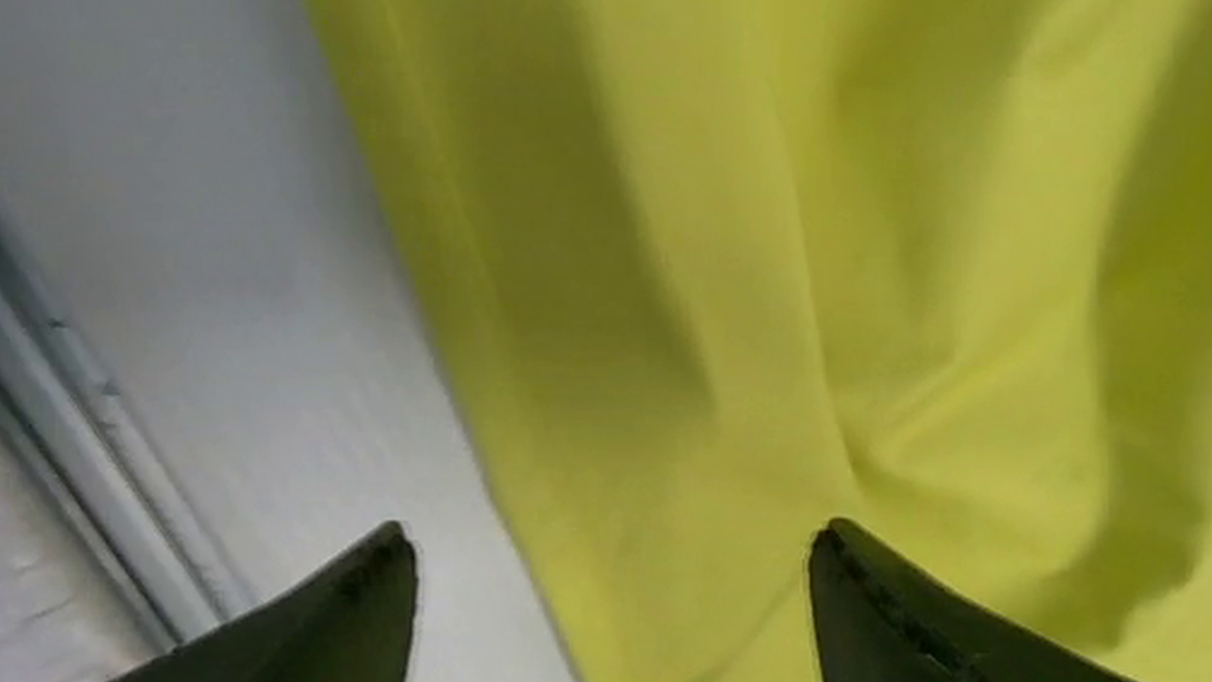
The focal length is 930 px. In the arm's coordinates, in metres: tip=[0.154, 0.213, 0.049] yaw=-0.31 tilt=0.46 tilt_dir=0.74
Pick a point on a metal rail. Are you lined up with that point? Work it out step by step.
Metal rail: pixel (6, 410)
Going straight down, the gripper lands at: (545, 381)
Offset right in the image ≈ -0.103 m
Offset up in the image ≈ 0.007 m (measured parallel to the ground, though from here the point appears below the landing spot)
Image right, in the arm's axes = (cos(yaw), sin(yaw)) = (cos(-0.31), sin(-0.31)) = (0.952, -0.305)
Image up, in the arm's axes = (-sin(yaw), cos(yaw)) = (0.305, 0.952)
Move = offset right · image right + offset up · image up = -0.103 · (0.952, -0.305) + 0.007 · (0.305, 0.952) = (-0.096, 0.038) m
Target = tip + move = (0.154, 0.213) + (-0.096, 0.038) = (0.058, 0.251) m
Length of the move = √((-0.096)² + 0.038²) = 0.103 m
Lined up (within 0.02 m)? 0.103 ≥ 0.02, so no
